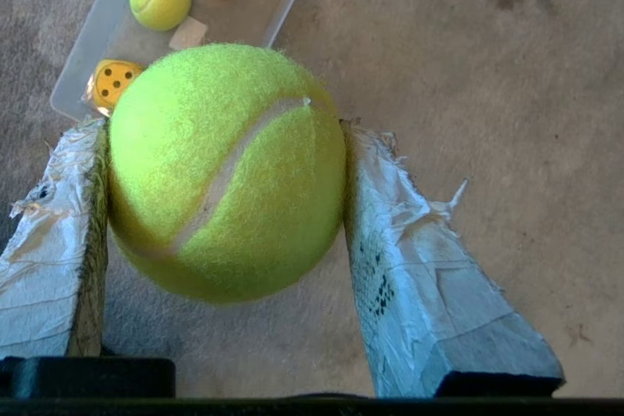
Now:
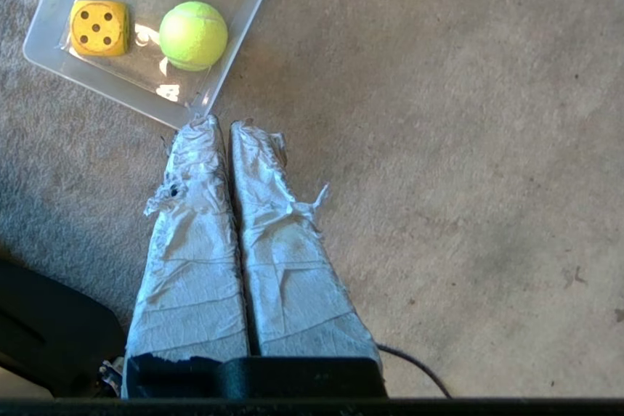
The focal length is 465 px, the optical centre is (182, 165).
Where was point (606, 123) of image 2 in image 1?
[590, 181]
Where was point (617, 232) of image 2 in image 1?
[616, 289]
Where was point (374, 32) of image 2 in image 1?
[366, 93]
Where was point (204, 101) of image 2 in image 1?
hidden
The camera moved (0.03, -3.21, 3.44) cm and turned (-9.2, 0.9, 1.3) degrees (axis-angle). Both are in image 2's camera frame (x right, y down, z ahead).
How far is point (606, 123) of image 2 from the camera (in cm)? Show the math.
Match in image 1: (590, 181)
Lens distortion: too large to triangulate
Depth by eye ≈ 51.1 cm
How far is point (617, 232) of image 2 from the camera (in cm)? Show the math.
Match in image 1: (616, 289)
Lens distortion: too large to triangulate
Depth by eye ≈ 54.6 cm
